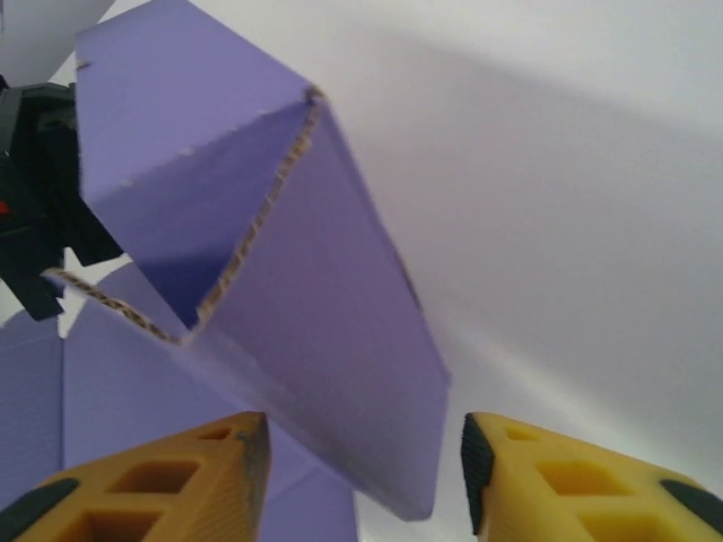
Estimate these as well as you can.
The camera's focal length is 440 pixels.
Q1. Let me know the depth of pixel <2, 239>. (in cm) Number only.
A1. 15.0

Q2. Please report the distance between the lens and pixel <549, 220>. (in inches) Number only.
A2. 9.5

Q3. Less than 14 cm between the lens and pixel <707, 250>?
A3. no

